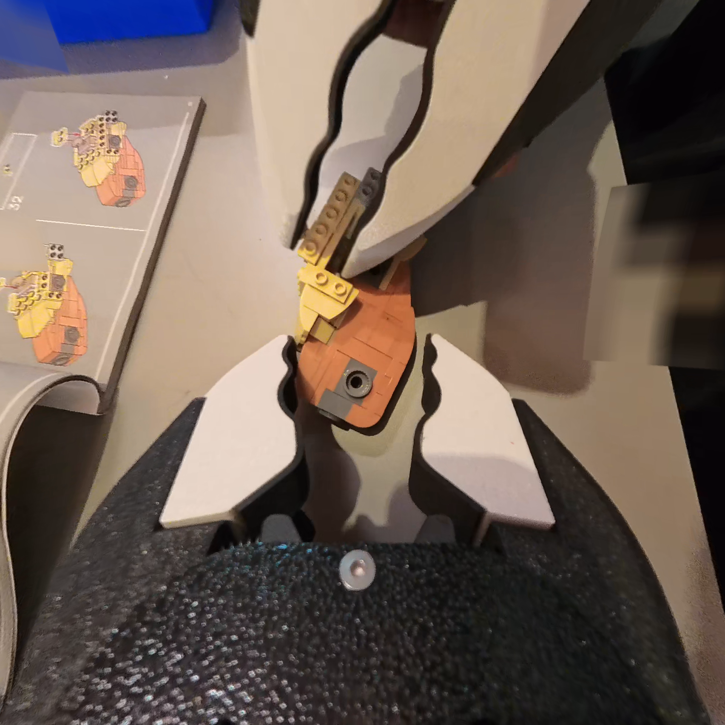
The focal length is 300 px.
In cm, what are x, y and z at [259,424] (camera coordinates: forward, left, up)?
(8.1, 2.7, -1.7)

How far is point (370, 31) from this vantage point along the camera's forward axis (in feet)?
0.247

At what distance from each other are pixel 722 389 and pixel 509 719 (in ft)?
0.555

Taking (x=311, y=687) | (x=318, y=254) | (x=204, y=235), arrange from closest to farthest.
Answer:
(x=311, y=687), (x=318, y=254), (x=204, y=235)

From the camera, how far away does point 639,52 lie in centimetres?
17.5

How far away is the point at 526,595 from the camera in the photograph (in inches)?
1.83

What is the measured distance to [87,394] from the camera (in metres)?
0.147

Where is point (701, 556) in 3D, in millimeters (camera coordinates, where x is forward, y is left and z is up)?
(118, -132, -75)

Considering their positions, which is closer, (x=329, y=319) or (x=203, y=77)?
(x=329, y=319)

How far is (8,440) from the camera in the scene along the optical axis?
4.48 inches

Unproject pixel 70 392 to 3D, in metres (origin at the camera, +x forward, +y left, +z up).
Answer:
(0.148, 0.142, -0.015)

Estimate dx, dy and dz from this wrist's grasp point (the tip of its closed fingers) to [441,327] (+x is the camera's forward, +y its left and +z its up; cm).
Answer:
(0.5, -3.9, 0.6)

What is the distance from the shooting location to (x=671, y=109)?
0.522ft

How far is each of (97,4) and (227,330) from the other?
231 mm

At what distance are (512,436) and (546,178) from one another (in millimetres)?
153

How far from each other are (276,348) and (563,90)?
110mm

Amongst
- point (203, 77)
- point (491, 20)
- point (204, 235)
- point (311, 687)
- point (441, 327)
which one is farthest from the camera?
point (203, 77)

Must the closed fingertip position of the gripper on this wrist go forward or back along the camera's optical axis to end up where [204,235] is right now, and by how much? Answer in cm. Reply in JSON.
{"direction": "forward", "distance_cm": 2.8}

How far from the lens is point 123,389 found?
0.507 feet

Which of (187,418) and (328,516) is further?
(328,516)

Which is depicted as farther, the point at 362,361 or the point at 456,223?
the point at 456,223

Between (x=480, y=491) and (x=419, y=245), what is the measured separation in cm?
10.3

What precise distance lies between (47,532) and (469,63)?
0.239 metres

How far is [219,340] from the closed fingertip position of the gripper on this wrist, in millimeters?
74

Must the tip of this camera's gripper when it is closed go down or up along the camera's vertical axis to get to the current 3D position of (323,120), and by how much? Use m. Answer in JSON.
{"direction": "up", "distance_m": 0.056}

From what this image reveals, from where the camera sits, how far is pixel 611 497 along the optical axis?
0.125 m

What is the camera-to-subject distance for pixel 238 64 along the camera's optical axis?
0.196 m
